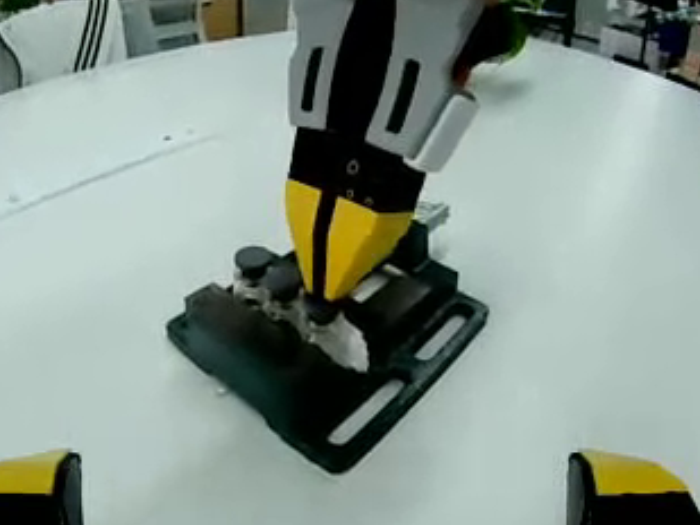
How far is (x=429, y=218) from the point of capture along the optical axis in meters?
0.315

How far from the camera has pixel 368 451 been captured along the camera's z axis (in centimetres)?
21.1

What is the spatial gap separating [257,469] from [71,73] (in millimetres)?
1044

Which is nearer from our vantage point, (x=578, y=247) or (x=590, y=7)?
(x=578, y=247)

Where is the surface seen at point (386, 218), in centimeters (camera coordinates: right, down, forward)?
(1.3, -1.6, 17.0)

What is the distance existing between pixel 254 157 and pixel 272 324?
0.314 m

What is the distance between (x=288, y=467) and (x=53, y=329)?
175 mm

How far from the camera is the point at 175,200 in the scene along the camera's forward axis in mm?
403

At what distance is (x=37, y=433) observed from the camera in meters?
0.194

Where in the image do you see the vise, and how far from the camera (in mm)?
(331, 354), 213 mm

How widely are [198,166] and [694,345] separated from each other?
474 millimetres

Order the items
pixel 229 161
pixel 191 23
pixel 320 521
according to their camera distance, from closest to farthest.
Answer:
1. pixel 320 521
2. pixel 229 161
3. pixel 191 23

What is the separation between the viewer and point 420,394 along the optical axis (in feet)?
0.785

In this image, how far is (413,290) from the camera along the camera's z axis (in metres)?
0.277

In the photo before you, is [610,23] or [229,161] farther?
[610,23]

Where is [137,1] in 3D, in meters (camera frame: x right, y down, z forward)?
(-0.535, -0.671, 1.005)

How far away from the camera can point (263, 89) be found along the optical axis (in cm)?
72.5

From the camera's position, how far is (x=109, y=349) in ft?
0.822
